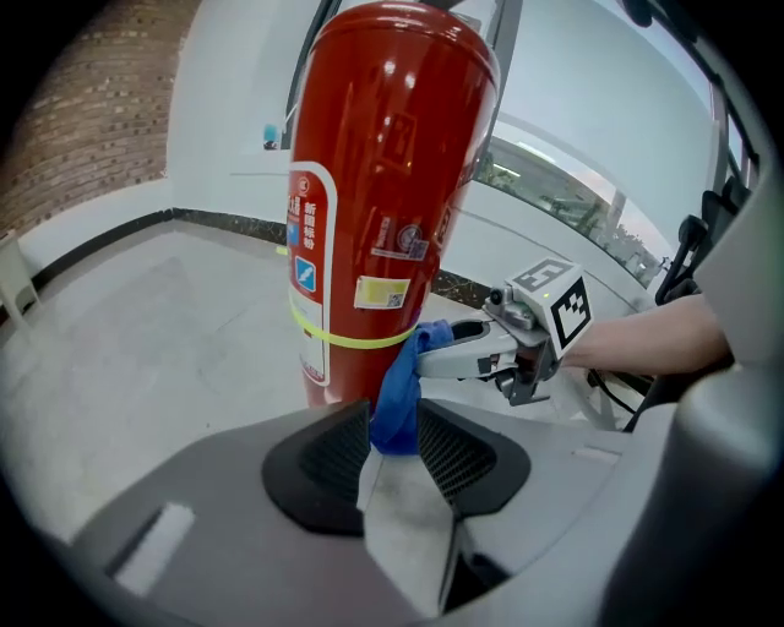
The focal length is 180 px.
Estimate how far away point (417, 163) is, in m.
0.074
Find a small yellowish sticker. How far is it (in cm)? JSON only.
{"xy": [382, 294], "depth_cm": 11.5}
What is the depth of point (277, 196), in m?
0.607
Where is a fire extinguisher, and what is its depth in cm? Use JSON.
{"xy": [393, 161], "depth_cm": 7.2}
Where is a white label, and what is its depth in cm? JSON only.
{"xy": [309, 265], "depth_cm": 10.7}
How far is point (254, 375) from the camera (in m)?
0.268
